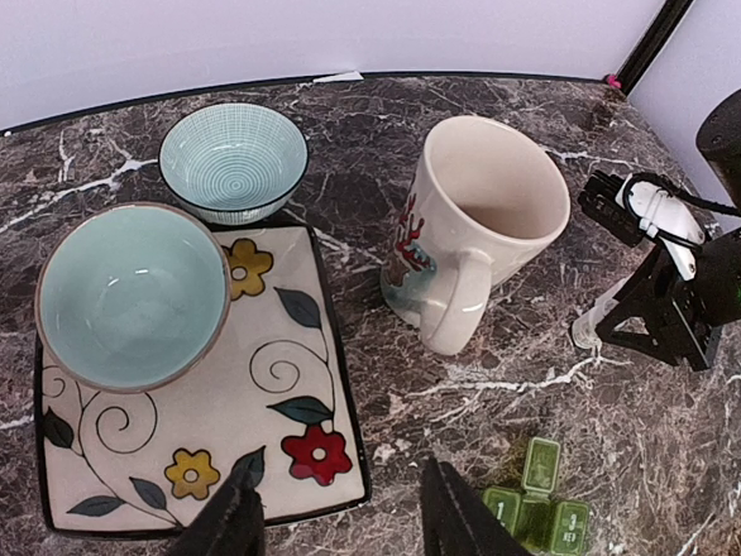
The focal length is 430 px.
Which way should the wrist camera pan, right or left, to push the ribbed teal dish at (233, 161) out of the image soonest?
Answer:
Right
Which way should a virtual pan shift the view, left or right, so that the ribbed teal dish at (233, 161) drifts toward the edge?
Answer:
Right
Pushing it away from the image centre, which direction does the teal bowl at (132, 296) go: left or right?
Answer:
Left
